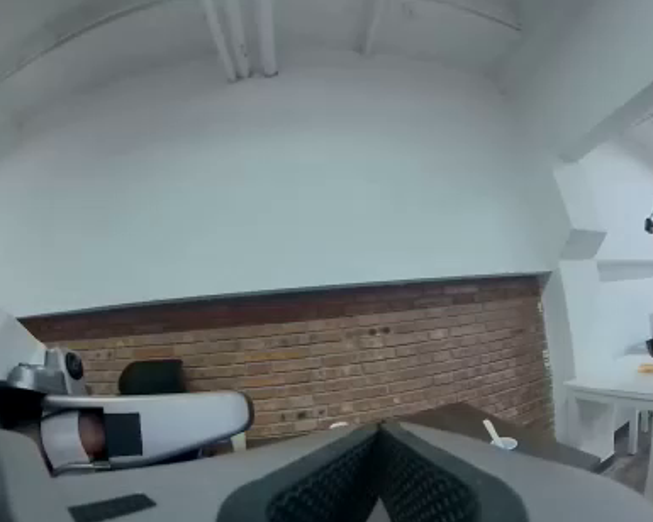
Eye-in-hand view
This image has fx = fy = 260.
Question: Based on this photo, what's the distance between the spot at pixel (524, 222) and the spot at pixel (536, 319) in m? Leave out the unit.
Answer: 0.61

Question: Relative to the camera, is the spot at pixel (572, 405) nearer than the spot at pixel (536, 319)?
Answer: Yes

Question: From this vantage point, how far off is the spot at pixel (453, 385) in m? Leave out the unit.
Answer: 1.11

Question: what depth is the spot at pixel (390, 183) at
In m, please. Leave out the unit.
Answer: 1.28

